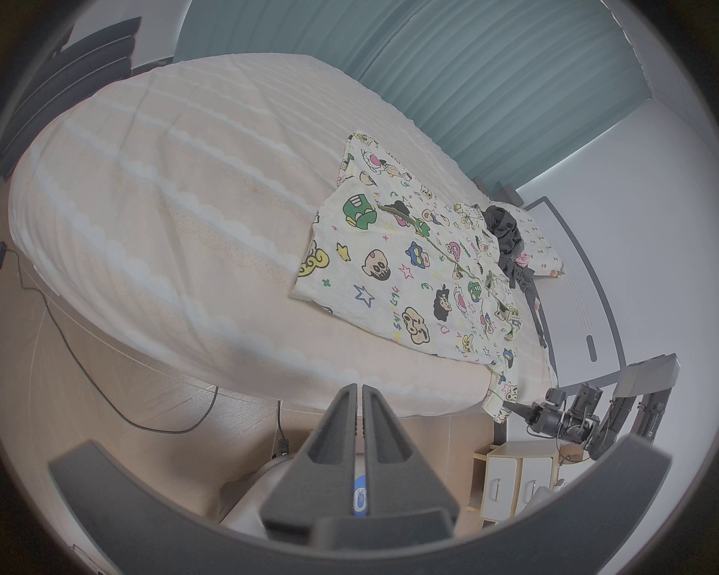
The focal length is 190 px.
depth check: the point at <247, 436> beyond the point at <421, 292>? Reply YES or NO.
YES
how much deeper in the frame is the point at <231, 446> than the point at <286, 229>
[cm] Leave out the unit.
26.2
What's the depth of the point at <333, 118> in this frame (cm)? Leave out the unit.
35.6
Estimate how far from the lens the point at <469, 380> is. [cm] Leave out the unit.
26.7
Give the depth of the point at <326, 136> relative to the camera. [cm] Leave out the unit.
29.9
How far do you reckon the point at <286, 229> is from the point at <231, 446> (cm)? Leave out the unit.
71.2
